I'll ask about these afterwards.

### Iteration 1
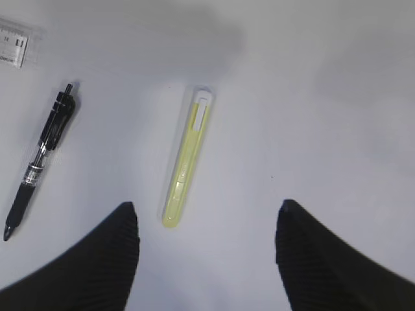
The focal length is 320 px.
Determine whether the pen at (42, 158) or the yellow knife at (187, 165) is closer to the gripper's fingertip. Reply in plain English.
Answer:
Between the pen at (42, 158) and the yellow knife at (187, 165), the closer to the fingers is the yellow knife.

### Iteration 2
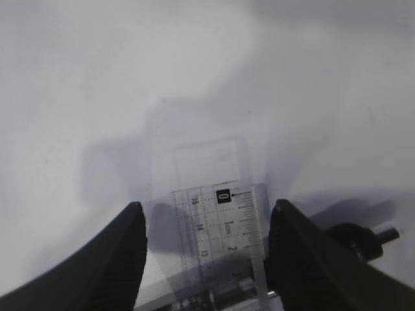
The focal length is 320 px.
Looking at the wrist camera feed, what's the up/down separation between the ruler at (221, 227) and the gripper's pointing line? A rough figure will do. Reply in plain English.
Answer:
Relative to where the jaws point in the wrist view, the ruler at (221, 227) is 12 mm down.
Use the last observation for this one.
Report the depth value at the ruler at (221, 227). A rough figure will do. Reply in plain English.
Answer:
The camera sees the ruler at (221, 227) at a depth of 130 mm.
